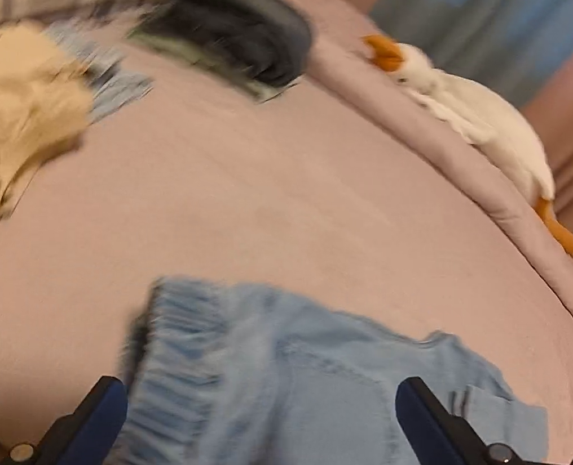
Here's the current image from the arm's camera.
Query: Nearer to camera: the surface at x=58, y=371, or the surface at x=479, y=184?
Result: the surface at x=58, y=371
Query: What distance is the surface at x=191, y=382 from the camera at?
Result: 159 mm
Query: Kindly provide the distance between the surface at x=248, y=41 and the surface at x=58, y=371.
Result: 420 mm
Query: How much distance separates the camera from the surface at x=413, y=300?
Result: 346 mm
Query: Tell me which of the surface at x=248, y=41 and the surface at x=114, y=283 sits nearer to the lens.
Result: the surface at x=114, y=283
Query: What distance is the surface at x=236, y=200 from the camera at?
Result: 306 mm
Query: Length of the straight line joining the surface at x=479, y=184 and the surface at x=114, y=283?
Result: 720 mm
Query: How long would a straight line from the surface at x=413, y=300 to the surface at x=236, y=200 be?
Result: 208 mm
